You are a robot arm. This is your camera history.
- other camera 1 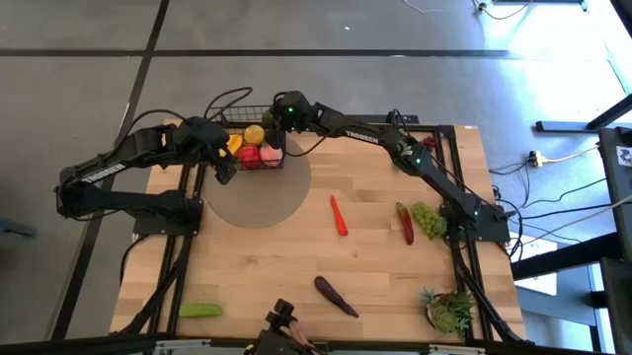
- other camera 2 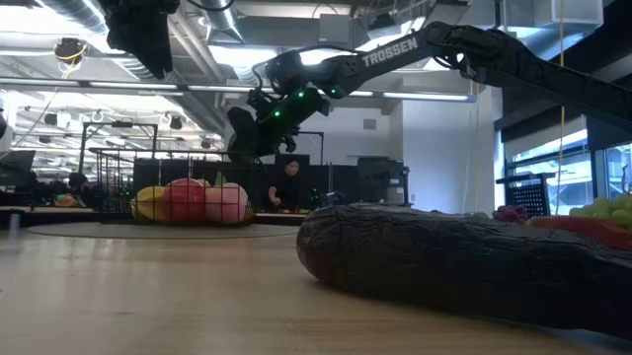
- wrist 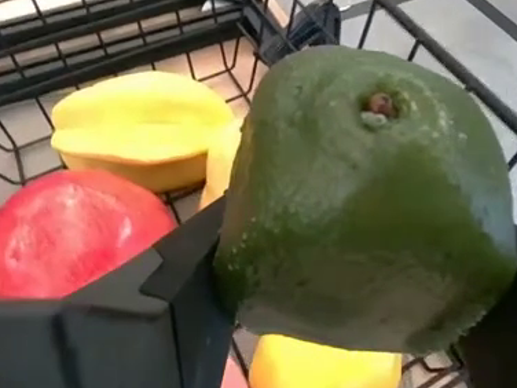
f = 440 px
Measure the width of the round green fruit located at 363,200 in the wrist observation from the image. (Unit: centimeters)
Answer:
approx. 4.7 cm
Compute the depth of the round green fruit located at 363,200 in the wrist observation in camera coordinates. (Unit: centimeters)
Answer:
approx. 6.6 cm
